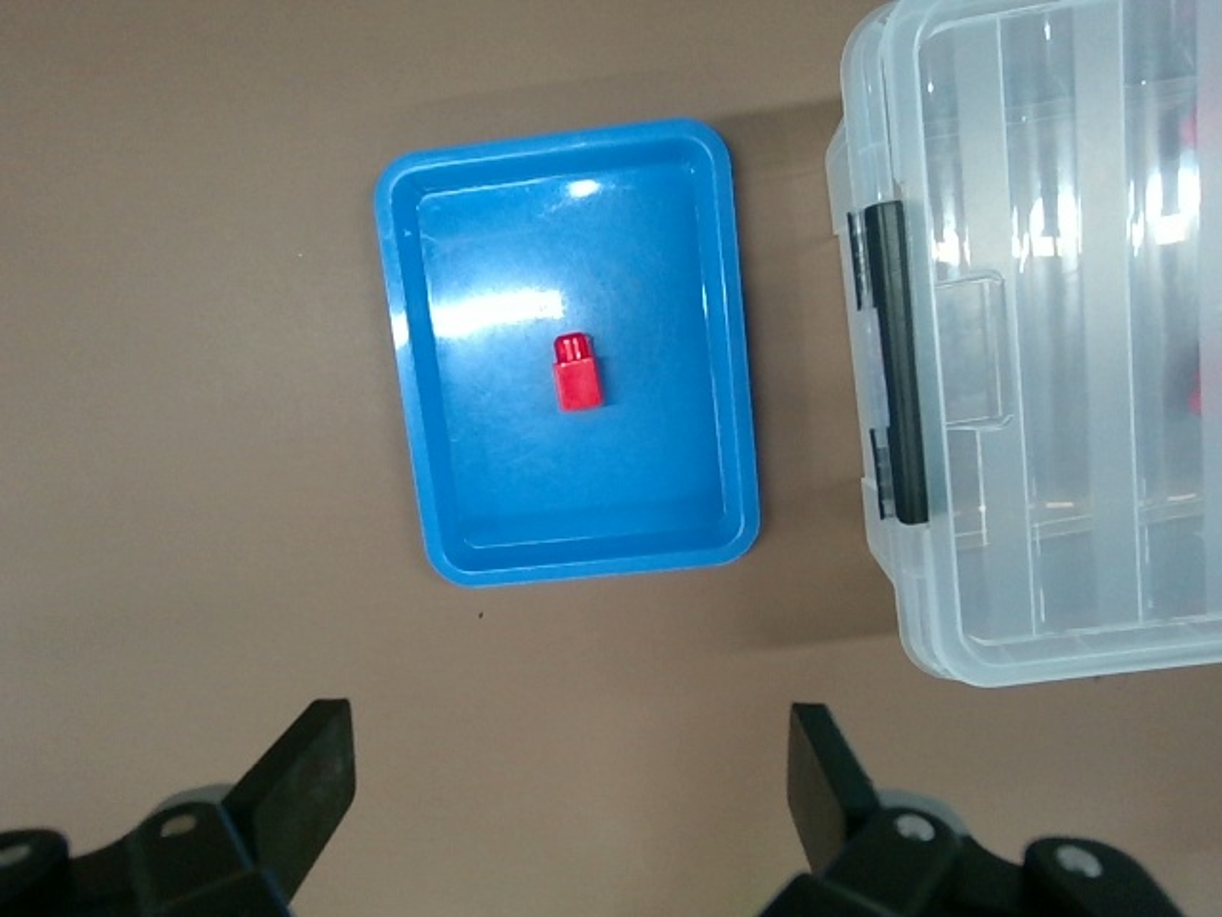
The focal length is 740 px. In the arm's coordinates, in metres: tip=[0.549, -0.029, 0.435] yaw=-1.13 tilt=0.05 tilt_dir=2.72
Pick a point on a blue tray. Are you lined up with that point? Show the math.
Blue tray: pixel (411, 383)
Going straight down, the gripper lands at: (626, 477)
Error right in the image ≈ -0.164 m
Error up in the image ≈ 0.079 m
Image right, in the arm's axes = (cos(yaw), sin(yaw)) = (cos(-1.13), sin(-1.13)) = (0.427, -0.904)
Image up, in the arm's axes = (-sin(yaw), cos(yaw)) = (0.904, 0.427)
Move = error right × image right + error up × image up = -0.164 × (0.427, -0.904) + 0.079 × (0.904, 0.427) = (0.001, 0.182) m
Goal = tip + move = (0.549, -0.029) + (0.001, 0.182) = (0.550, 0.153) m
Distance to move = √(0.001² + 0.182²) = 0.182 m
Lined up (within 0.02 m)? 0.182 ≥ 0.02, so no
